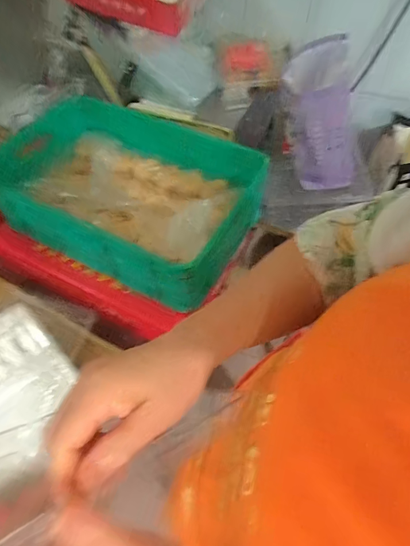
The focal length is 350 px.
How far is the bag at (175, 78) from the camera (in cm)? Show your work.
Edges: (133, 82), (217, 82)
Real span ≈ 21.2 cm
Span in the image = 217 - 133 = 84 px
Distance from the camera = focal length · real span / span in the image = 350 · 21.2 / 84 = 88.3 cm
